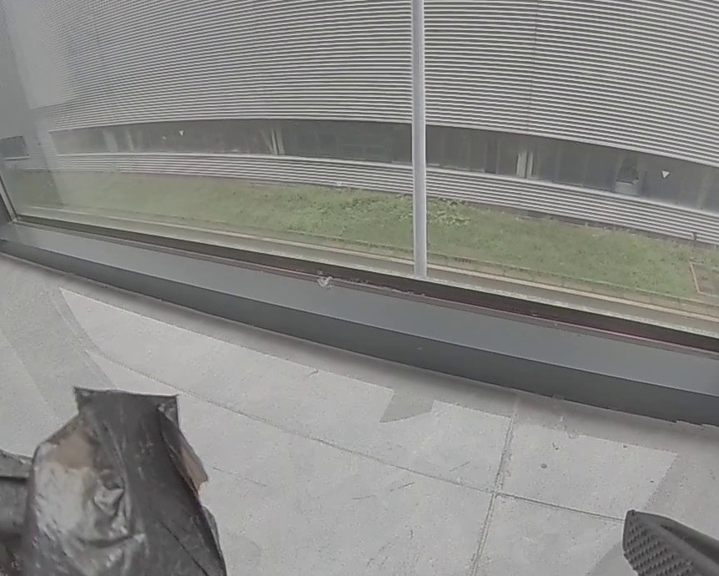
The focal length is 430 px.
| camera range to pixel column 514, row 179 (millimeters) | 402 |
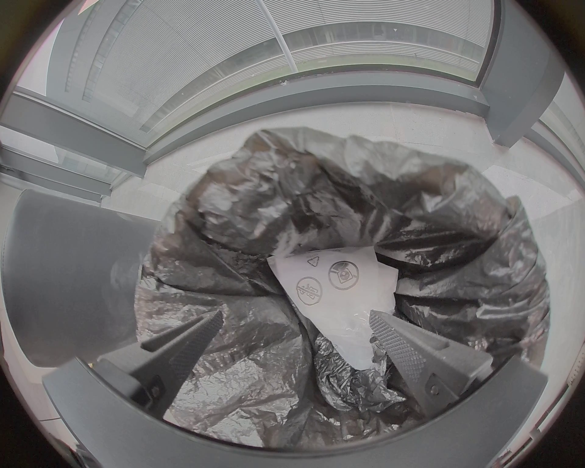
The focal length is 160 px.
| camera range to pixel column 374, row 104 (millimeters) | 275 |
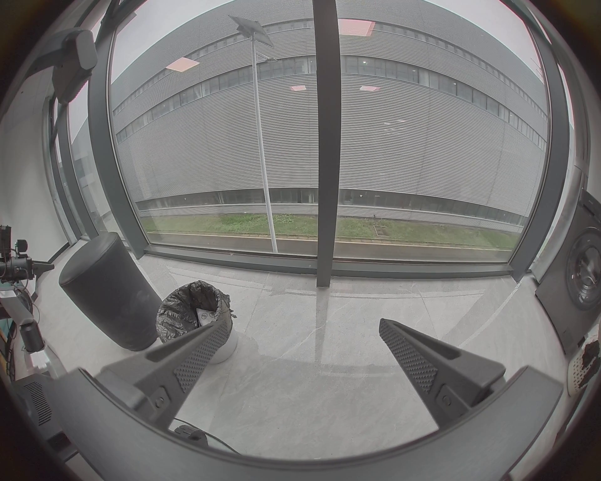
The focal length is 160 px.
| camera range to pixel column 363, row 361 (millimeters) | 471 |
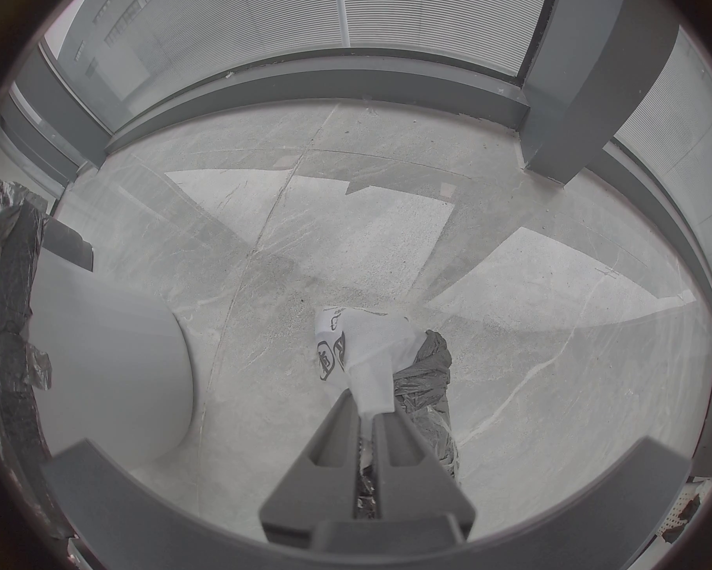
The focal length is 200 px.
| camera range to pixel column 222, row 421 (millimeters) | 161 |
